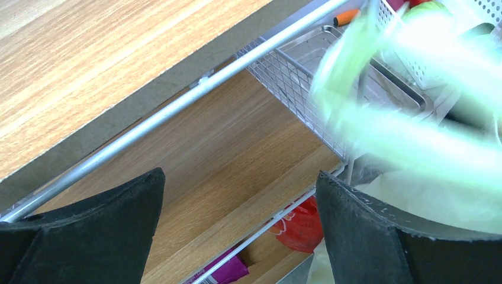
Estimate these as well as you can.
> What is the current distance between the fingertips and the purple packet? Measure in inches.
10.8
